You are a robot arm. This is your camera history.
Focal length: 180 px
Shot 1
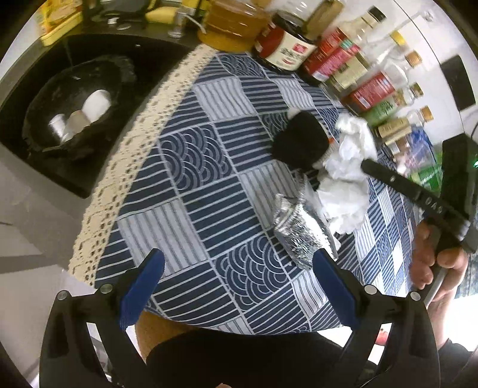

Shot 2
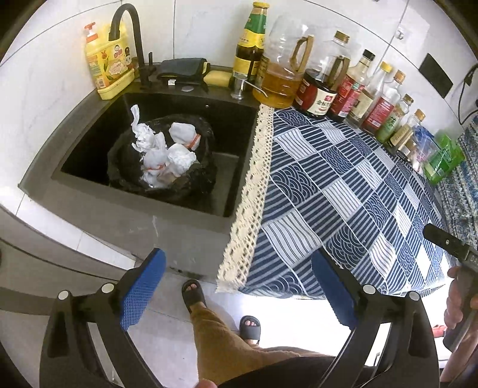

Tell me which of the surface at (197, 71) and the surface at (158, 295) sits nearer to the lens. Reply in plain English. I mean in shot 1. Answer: When the surface at (197, 71) and the surface at (158, 295) are compared by distance to the camera, the closer is the surface at (158, 295).
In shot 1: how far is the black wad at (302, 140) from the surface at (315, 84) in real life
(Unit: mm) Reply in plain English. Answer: The real-world distance between the surface at (315, 84) and the black wad at (302, 140) is approximately 237 millimetres.
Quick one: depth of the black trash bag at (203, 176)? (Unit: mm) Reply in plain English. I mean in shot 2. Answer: The z-distance from the camera to the black trash bag at (203, 176) is 373 millimetres.
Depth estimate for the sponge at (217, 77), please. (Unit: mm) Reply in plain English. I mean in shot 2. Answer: The sponge at (217, 77) has a depth from the camera of 428 millimetres.
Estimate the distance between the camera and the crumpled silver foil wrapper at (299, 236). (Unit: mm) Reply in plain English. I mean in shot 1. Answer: The crumpled silver foil wrapper at (299, 236) is at a depth of 181 millimetres.
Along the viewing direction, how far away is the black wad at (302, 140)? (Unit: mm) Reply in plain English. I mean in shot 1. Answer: The camera depth at the black wad at (302, 140) is 200 millimetres.
